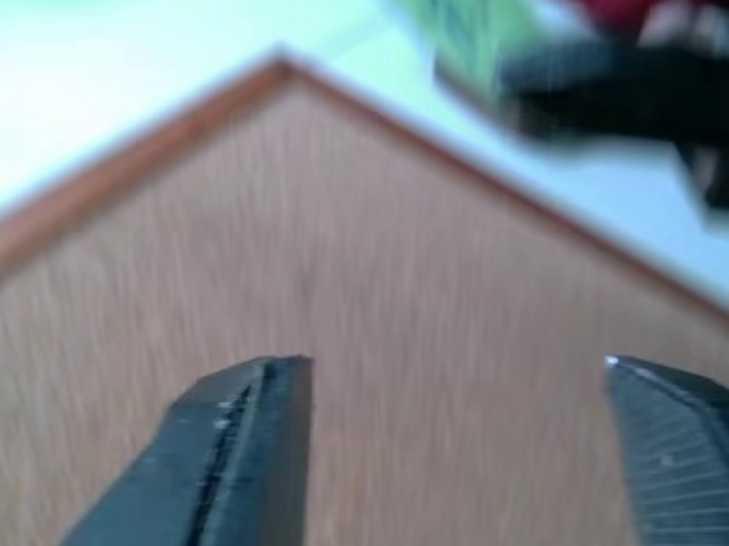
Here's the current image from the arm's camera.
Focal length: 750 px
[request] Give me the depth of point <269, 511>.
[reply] Around 6.7 cm.
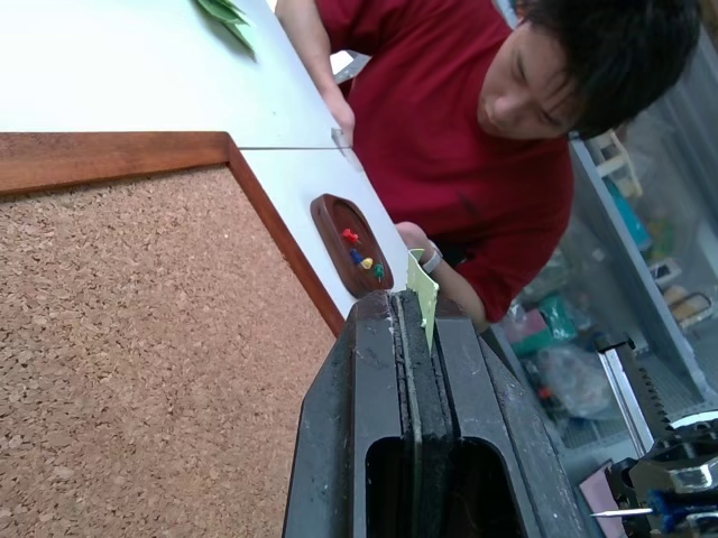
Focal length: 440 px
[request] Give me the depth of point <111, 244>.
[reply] Around 14.8 cm.
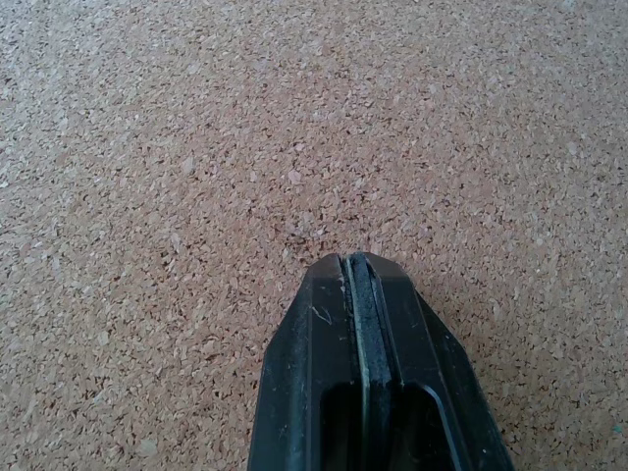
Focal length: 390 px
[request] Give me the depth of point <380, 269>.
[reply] Around 8.8 cm.
